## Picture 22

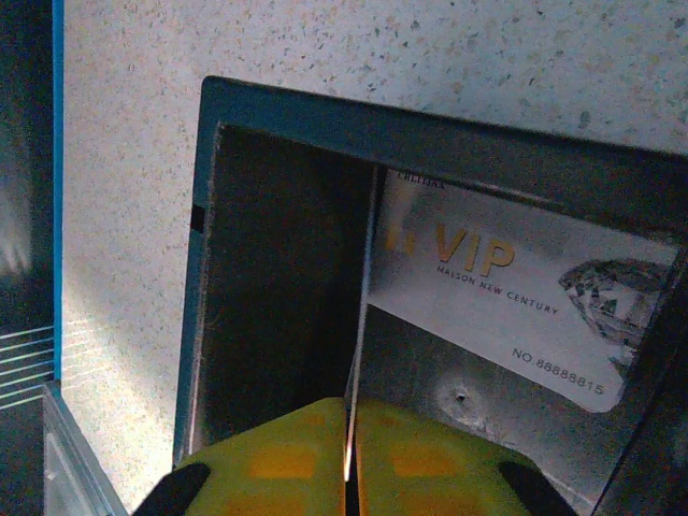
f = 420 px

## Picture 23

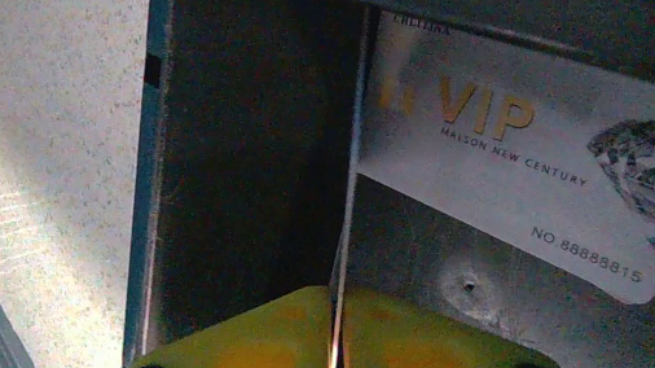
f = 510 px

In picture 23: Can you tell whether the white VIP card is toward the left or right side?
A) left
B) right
B
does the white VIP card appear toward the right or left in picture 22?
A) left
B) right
B
